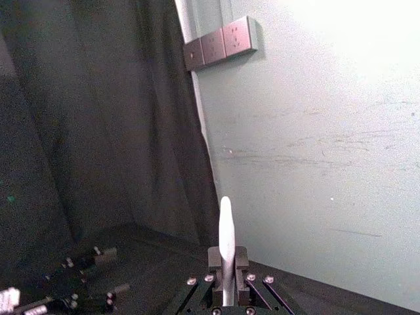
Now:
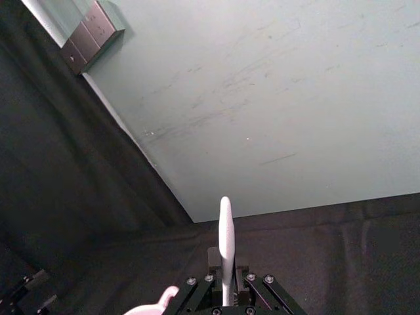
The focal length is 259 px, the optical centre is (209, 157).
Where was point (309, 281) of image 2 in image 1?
out of view
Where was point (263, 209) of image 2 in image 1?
[310, 274]
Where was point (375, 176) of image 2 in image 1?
out of view
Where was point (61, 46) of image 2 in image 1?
[186, 41]
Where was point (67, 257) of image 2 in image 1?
[103, 234]
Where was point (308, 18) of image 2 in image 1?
out of view
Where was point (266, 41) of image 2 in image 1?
[406, 116]
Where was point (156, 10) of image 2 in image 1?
[300, 45]
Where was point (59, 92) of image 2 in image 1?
[165, 80]
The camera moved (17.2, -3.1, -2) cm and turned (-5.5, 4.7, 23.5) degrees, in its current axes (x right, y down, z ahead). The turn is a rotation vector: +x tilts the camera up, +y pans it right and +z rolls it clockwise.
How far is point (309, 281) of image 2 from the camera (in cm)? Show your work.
Same point in image 1: out of view, so can't triangulate
Depth ≈ 30.4 cm
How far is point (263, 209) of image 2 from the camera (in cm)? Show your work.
Same point in image 1: (310, 274)
Lens distortion: small
With the camera's turn undone = (310, 274) rotated by (5.5, -4.7, -23.5) degrees = (315, 201)
Shift in x = 315 - 263 = 52 px
Pixels from centre = 315 - 209 = 106 px
Depth = (focal length * move right - pixels from centre * move ahead) / shift = (259 * 17.2 - 106 * (-2)) / 52 = (4454.8 - (-212)) / 52 = 4666.8 / 52 = 89.7 cm
